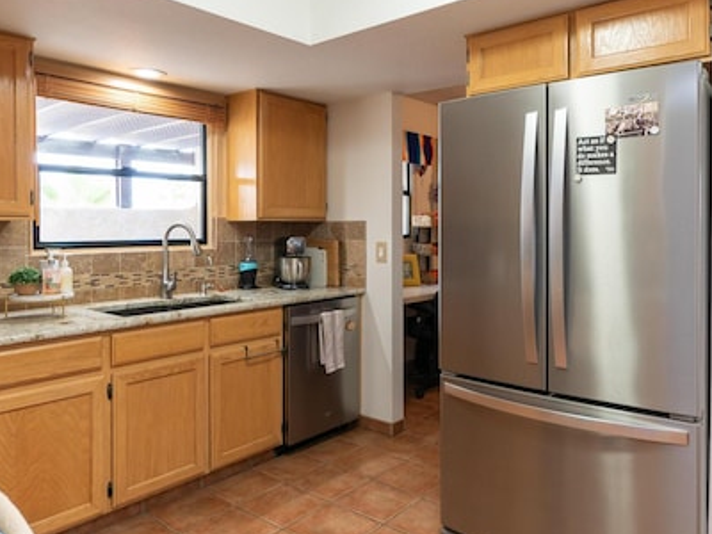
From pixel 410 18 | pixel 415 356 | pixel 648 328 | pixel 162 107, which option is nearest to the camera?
pixel 648 328

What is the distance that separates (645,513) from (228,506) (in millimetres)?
1824

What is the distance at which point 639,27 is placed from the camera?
1998 mm

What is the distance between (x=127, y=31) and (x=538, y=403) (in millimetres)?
2229

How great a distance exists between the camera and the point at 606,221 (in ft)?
6.22

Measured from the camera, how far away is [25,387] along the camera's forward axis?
225cm

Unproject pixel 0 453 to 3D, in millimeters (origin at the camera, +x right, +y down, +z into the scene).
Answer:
(-1343, 699, 2196)

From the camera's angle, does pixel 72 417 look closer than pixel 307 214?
Yes

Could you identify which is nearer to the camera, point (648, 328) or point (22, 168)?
point (648, 328)

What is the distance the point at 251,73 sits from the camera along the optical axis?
10.2ft

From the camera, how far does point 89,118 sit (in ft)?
10.1

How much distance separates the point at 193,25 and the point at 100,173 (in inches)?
46.5

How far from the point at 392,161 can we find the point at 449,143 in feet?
4.43

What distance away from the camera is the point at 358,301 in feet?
12.2

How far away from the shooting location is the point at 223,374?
2.99m

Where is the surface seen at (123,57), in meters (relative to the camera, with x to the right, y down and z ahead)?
(-1.15, -1.04, 2.79)

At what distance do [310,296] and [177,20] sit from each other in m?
1.70

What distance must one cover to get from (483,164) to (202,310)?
5.05ft

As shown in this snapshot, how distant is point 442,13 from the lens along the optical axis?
2.22 m

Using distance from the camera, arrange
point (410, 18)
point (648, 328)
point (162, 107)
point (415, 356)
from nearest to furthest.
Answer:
point (648, 328)
point (410, 18)
point (162, 107)
point (415, 356)

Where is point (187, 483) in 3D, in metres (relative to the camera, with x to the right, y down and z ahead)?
(-0.84, 1.08, 2.92)

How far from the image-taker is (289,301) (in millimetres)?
3274
